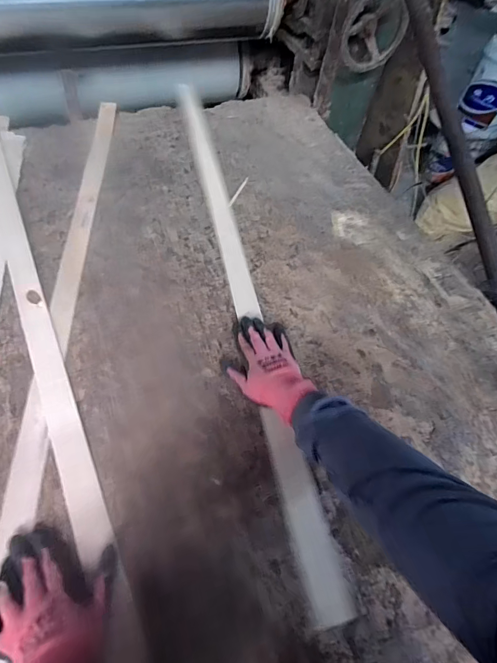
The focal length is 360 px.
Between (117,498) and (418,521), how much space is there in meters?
0.353

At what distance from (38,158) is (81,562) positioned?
0.832 metres

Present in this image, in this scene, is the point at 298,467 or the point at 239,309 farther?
the point at 239,309

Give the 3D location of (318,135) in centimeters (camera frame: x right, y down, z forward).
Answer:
(18.9, -53.2, 94.2)

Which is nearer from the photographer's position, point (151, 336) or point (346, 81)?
point (151, 336)

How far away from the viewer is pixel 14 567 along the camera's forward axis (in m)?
0.415

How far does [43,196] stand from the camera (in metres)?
0.739

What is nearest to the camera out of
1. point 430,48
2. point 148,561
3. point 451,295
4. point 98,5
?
point 148,561

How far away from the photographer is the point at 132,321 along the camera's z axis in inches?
23.78

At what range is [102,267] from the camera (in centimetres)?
65.7

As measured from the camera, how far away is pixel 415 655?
430 mm

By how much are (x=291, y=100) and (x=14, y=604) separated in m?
1.200

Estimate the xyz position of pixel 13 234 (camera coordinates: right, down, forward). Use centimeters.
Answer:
(-46.4, -19.3, 67.2)

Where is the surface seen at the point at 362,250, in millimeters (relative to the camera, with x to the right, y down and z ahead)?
(235, -170, 746)

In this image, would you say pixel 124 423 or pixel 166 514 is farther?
pixel 124 423

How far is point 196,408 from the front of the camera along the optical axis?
535mm

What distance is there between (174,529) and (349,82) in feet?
3.571

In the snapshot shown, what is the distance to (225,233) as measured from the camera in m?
0.721

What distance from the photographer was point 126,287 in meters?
0.637

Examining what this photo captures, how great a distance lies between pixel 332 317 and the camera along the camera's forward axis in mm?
645

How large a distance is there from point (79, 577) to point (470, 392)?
1.962ft

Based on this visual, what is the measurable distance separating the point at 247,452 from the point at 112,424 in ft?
0.646

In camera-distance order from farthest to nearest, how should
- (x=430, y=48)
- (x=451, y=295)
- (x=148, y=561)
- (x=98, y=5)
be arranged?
(x=98, y=5), (x=451, y=295), (x=430, y=48), (x=148, y=561)
